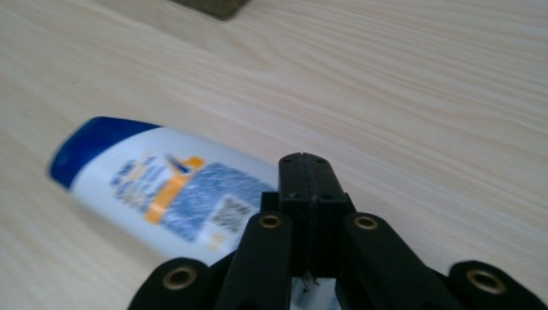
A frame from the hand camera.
(1) If I'm looking through this camera, how far away is pixel <43, 204>? [centimeters] Round it. Digits only.
Solution: 16
(2) Please determine whether pixel <210, 230> is closer to the camera than pixel <38, 102>.
Solution: yes
(3) Could you figure out which of pixel <327, 52> and pixel <147, 162> is farther away?
Solution: pixel <327, 52>
(4) what is distance between pixel <210, 230> and pixel <38, 102>
[centimeters] Round it. Digits only.
Solution: 18
